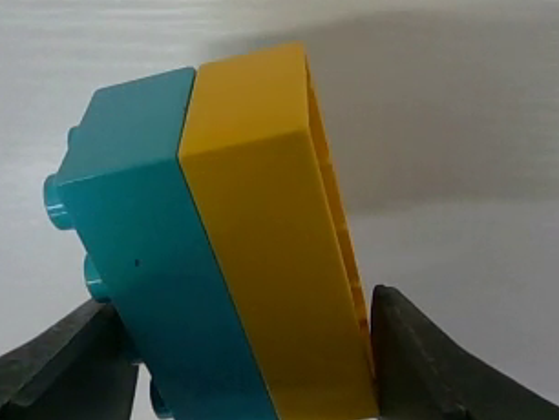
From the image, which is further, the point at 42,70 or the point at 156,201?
the point at 42,70

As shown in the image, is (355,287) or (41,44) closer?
(355,287)

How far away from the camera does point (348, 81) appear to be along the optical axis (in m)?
0.16

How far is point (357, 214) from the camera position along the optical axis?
0.18 m

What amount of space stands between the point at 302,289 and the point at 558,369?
0.10 meters

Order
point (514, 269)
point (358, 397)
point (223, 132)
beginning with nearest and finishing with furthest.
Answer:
point (223, 132)
point (358, 397)
point (514, 269)

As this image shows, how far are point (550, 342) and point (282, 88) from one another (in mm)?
114

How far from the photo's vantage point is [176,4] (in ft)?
0.52

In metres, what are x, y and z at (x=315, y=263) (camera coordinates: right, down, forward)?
(0.006, 0.009, 0.115)

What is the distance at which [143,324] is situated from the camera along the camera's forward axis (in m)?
0.12

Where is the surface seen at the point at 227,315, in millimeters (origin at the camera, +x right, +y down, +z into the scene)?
(-9, 18, 120)

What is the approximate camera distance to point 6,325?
0.21 m

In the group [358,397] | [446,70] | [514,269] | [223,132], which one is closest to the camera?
[223,132]

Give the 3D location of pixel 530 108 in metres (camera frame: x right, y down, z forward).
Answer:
(0.056, -0.022, 0.159)

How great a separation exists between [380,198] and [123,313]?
76 millimetres

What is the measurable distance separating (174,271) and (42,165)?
0.08 m

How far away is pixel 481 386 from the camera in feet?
0.30

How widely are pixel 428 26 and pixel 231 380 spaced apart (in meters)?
0.09

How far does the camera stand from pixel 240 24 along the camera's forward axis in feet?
0.52

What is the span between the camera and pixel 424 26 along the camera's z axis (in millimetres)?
154

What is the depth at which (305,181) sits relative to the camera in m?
0.11

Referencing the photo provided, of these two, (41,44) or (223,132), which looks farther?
(41,44)

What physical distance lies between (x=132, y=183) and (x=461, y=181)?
90mm
